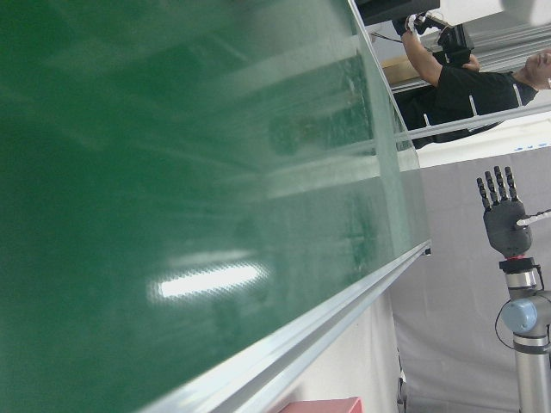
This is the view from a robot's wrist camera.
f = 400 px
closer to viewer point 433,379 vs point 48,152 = point 48,152
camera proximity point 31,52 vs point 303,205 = point 31,52
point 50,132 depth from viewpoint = 0.062 meters
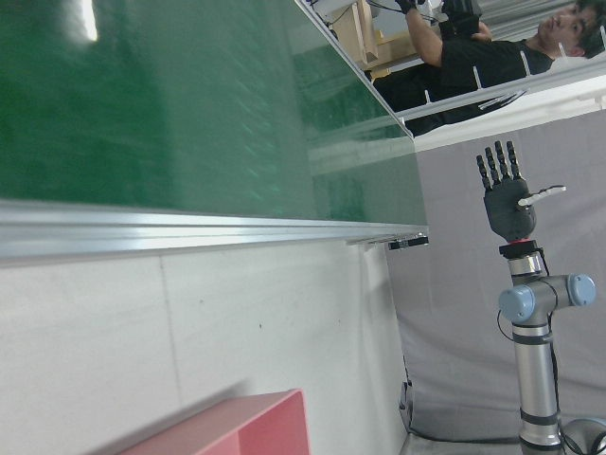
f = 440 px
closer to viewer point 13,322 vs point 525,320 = point 13,322
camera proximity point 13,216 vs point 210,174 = point 13,216
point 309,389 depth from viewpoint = 0.808 meters
